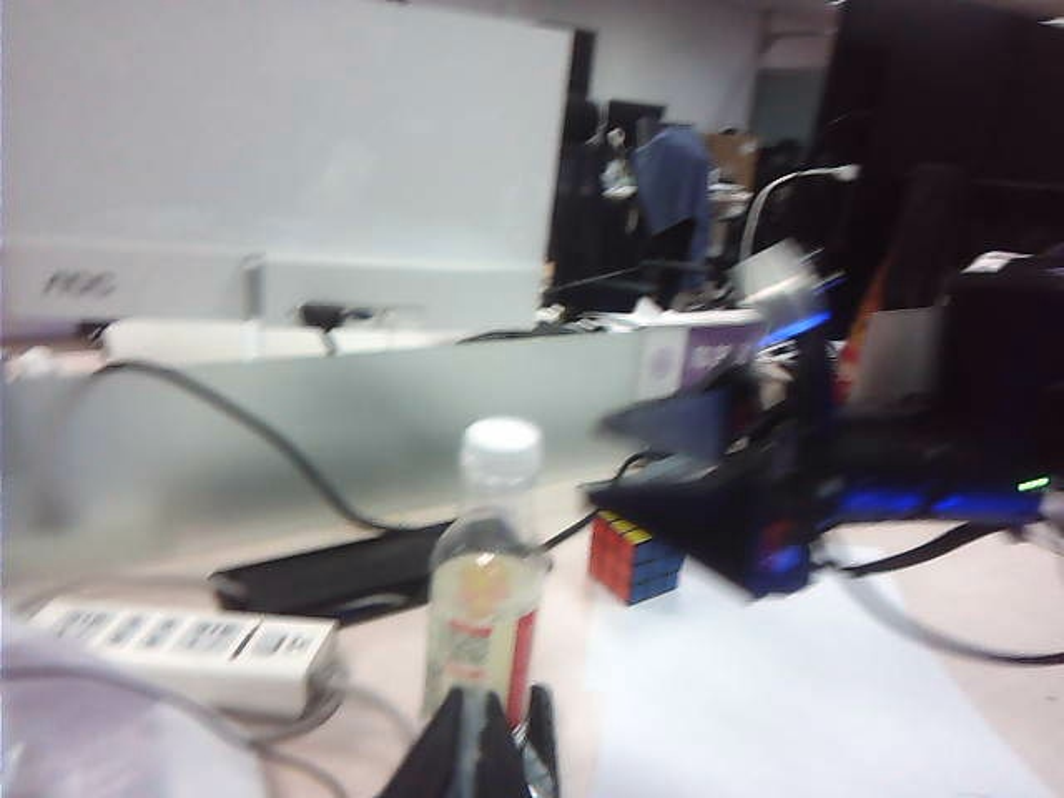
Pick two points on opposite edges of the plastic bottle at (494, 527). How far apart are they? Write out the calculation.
True span ≈ 15.1 cm
Opposite edges: (472, 691), (509, 418)
Apparent span = √((509 - 472)² + (691 - 418)²) = 275 px
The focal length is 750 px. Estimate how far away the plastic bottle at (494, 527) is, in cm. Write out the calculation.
Depth = focal length · true span / apparent span = 750 · 15.1 / 275 = 41.2 cm
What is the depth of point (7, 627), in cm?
41.6
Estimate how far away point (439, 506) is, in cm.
75.6
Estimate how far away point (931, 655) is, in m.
0.592
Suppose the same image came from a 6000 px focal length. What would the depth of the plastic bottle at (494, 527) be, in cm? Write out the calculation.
Depth = focal length · true span / apparent span = 6000 · 15.1 / 275 = 329.5 cm
